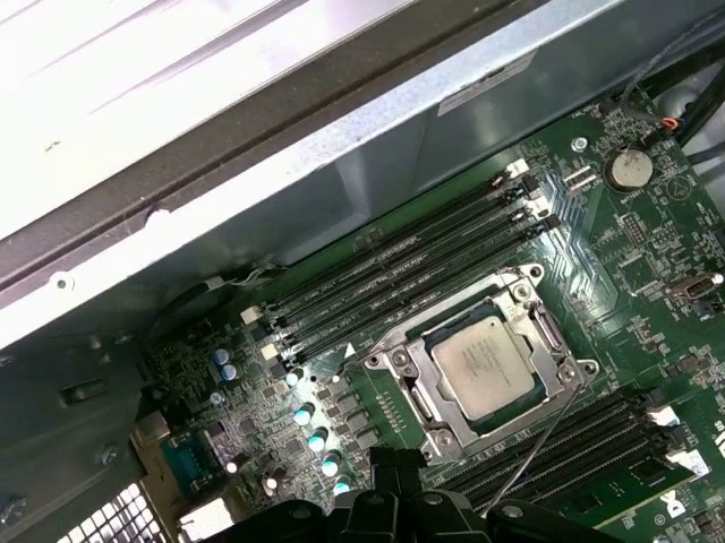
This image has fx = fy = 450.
Query: Tell me the distance between the camera and the surface at (90, 239).
Result: 8.7 centimetres
Query: How far off is the cpu cover located at (415, 369) from whoever took this picture?
Result: 22.7 centimetres
Query: The surface at (79, 391) or the surface at (448, 401), which one's closer?
Result: the surface at (79, 391)
Query: What distance separates the surface at (397, 447) from the camera?
Result: 23.0 centimetres
Query: How far into the scene is the surface at (606, 487), counting from the camera?
Result: 21.1 centimetres
Query: Camera-wise, the surface at (324, 67) or the surface at (307, 470), which is closer?
Result: the surface at (324, 67)
